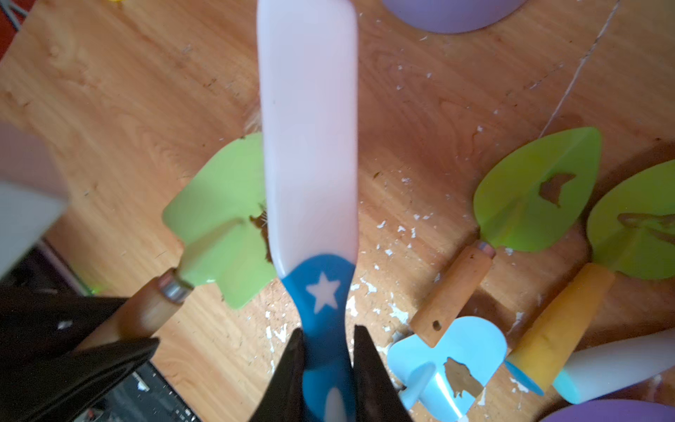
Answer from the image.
### Which is at less depth: the spot at pixel (x=520, y=404) or the spot at pixel (x=341, y=95)?
spot at pixel (x=341, y=95)

### Camera-to-spot at pixel (x=429, y=265) range in cm? No need to be exact.
21

### Estimate depth: the spot at pixel (x=470, y=312). In cm, please. No need to be exact.
20

### The spot at pixel (x=209, y=295) and the spot at pixel (x=320, y=351): which one is nearer to the camera?
spot at pixel (x=320, y=351)

### What distance is the spot at pixel (x=425, y=55) from the camera at in cm? No need to be exact.
22

